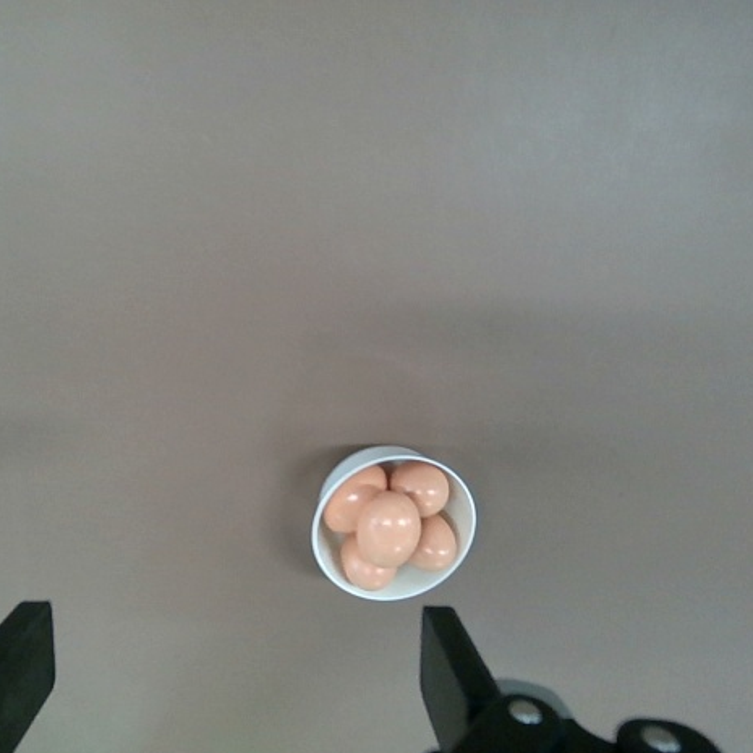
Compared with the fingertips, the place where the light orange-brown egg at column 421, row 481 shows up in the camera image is higher.
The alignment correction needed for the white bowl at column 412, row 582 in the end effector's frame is 110 millimeters to the right and 120 millimeters down.
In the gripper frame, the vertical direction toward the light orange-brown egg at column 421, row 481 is down.
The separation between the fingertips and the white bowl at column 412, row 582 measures 337 millimeters.
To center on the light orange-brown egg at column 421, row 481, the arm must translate right.
